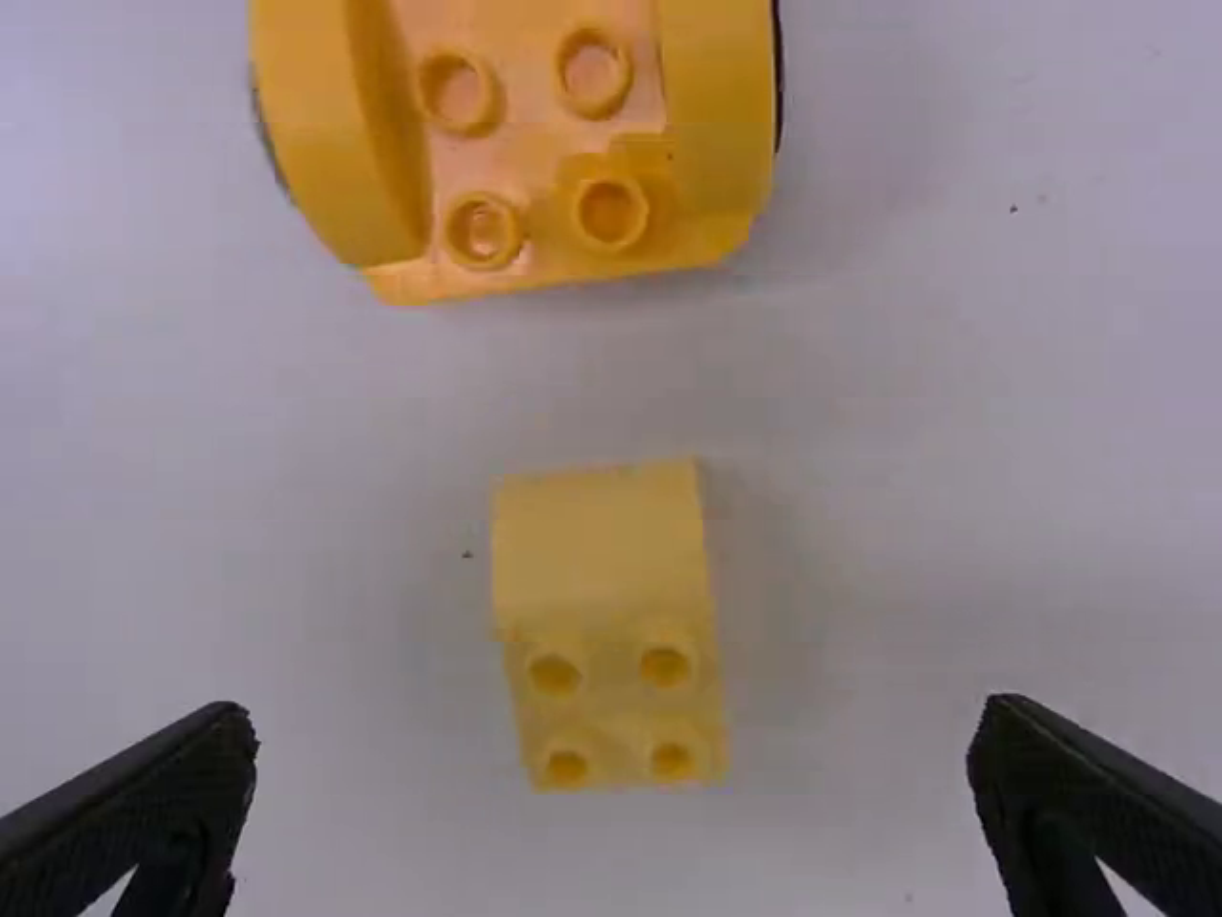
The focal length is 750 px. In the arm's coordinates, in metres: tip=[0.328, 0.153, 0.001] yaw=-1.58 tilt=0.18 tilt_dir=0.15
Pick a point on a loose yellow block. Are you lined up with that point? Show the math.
Loose yellow block: pixel (606, 619)
Going straight down, the gripper lands at: (621, 674)
Offset right in the picture ~ -0.003 m
Offset up in the picture ~ 0.008 m
Picture right, in the arm's axes = (cos(yaw), sin(yaw)) = (cos(-1.58), sin(-1.58)) = (-0.009, -1.000)
Picture up, in the arm's axes = (-sin(yaw), cos(yaw)) = (1.000, -0.009)
Move = offset right * picture right + offset up * picture up = -0.003 * (-0.009, -1.000) + 0.008 * (1.000, -0.009) = (0.008, 0.003) m
New position = tip + move = (0.328, 0.153) + (0.008, 0.003) = (0.336, 0.156) m
Length of the move = sqrt(0.008**2 + 0.003**2) = 0.009 m
Lined up (within 0.02 m)? 0.009 < 0.02, so yes
